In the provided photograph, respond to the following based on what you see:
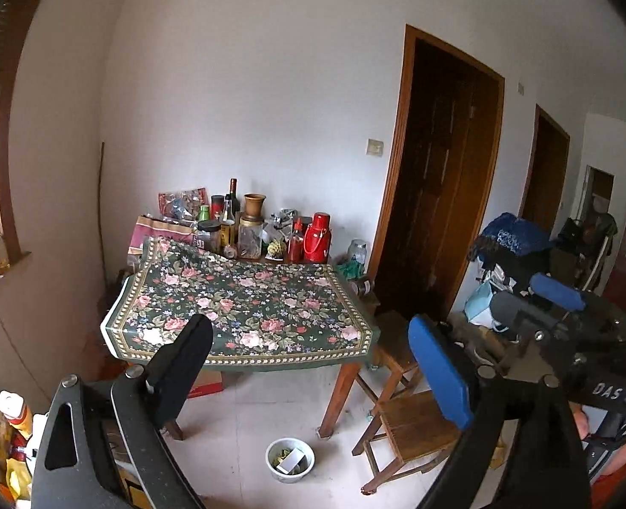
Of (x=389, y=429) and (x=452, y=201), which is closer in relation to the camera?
(x=389, y=429)

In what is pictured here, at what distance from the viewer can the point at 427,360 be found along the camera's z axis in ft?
0.321

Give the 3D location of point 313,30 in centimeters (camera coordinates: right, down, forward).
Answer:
(0.7, -108.1, 92.2)

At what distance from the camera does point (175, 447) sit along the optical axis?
0.803 m

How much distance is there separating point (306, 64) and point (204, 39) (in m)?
0.518

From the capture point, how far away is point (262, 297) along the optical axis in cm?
79.0

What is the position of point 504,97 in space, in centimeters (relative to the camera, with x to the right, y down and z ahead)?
(137.5, -109.9, 122.6)

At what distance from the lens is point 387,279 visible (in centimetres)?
252.7

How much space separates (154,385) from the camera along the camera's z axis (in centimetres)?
7.1

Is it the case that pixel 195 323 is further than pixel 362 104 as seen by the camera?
No

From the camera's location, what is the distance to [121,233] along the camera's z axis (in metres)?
1.122

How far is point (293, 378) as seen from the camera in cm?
134.8

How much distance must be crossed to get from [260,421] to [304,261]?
0.804 meters

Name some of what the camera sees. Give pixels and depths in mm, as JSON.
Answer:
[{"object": "wooden stool", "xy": [408, 426], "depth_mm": 676}, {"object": "white bowl-shaped bin", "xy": [289, 459], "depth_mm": 776}, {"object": "pale tiled floor", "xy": [247, 418], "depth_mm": 1059}]

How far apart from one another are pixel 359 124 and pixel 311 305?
3.050ft

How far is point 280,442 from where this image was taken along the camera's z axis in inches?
32.23

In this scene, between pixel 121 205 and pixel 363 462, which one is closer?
pixel 363 462

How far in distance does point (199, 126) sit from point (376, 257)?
1203 millimetres
